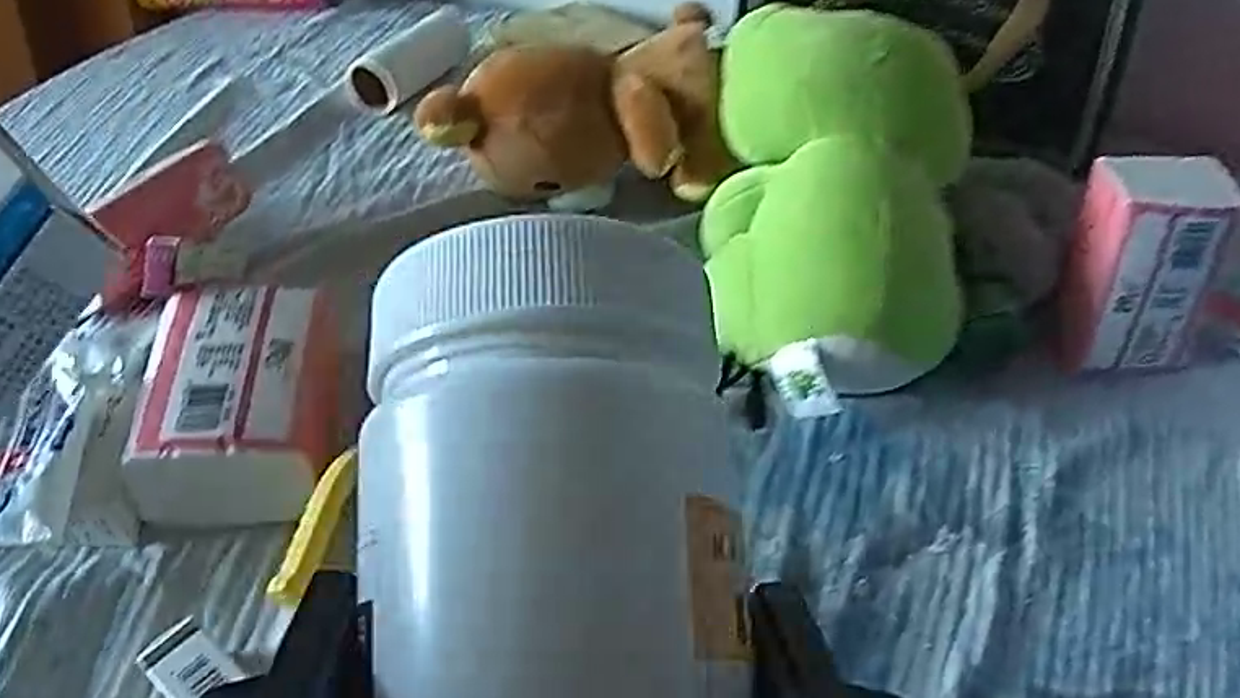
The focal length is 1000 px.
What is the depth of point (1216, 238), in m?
0.44
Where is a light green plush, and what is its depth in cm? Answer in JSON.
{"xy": [840, 108], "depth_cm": 47.1}
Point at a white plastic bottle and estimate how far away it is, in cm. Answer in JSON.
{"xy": [550, 549], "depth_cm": 9.6}
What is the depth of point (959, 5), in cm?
60.2
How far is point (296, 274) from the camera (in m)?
0.58
